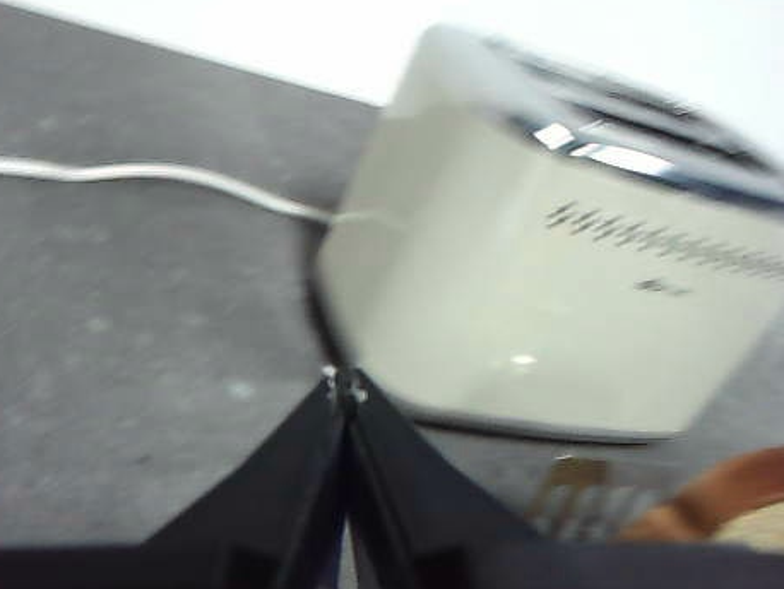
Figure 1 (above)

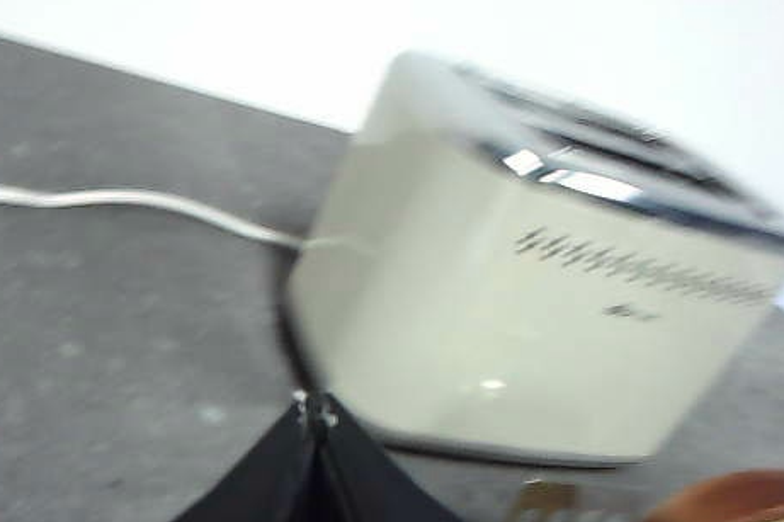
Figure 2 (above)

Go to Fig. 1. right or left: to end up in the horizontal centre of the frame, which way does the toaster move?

Left.

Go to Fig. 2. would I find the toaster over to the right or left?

Right.

